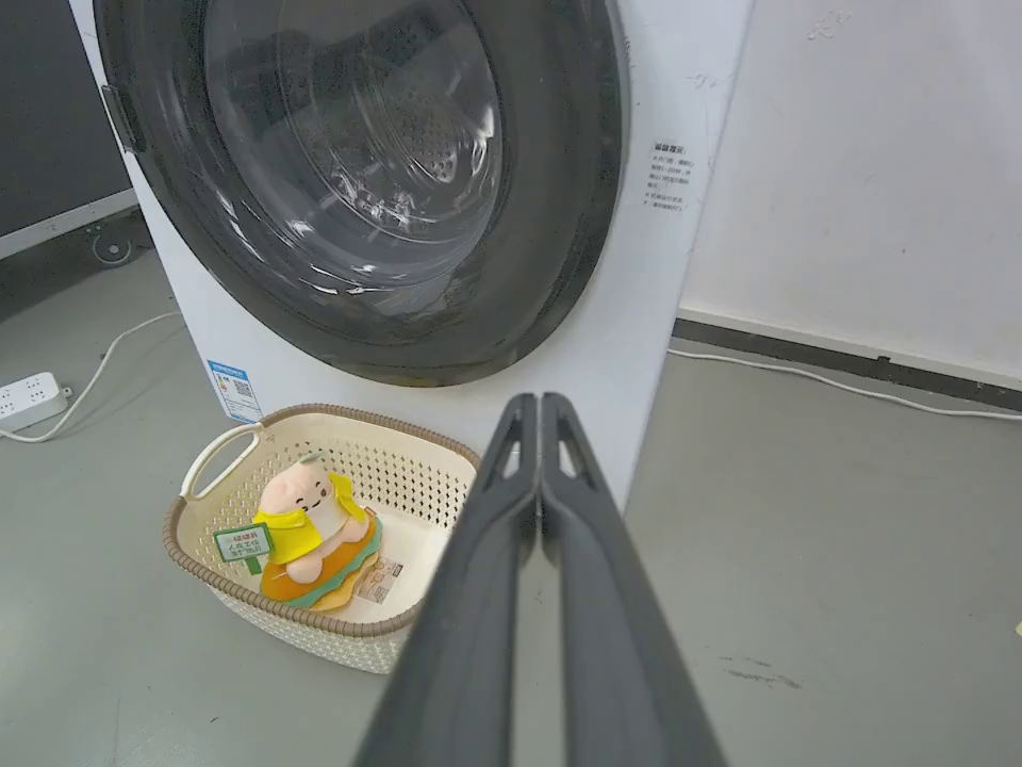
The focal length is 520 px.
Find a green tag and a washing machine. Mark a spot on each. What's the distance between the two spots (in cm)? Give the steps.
Green tag: pixel (243, 541), depth ≈ 51.8 cm
Washing machine: pixel (423, 163), depth ≈ 49.2 cm
Gap across the image ≈ 40.9 cm
Depth gap = 51.8 - 49.2 = 2.6 cm
Total distance = sqrt(gap across the image^2 + depth gap^2) = sqrt(40.9^2 + 2.6^2) = 41.0 cm
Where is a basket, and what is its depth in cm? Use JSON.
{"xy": [408, 467], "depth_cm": 65.4}
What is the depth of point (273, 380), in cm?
70.1
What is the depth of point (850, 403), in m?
0.936
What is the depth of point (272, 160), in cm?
53.5
